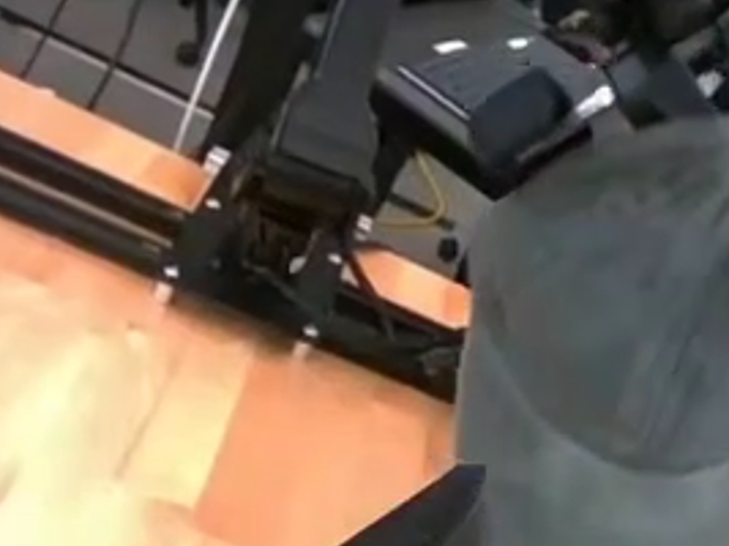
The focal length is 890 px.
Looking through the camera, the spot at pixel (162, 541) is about 20.9in away.
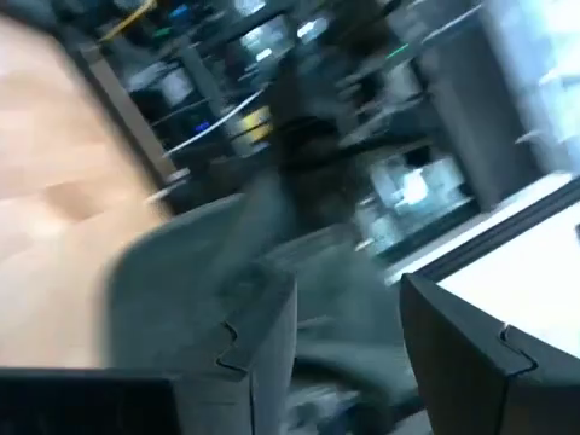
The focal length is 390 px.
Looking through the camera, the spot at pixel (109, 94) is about 30.7in away.
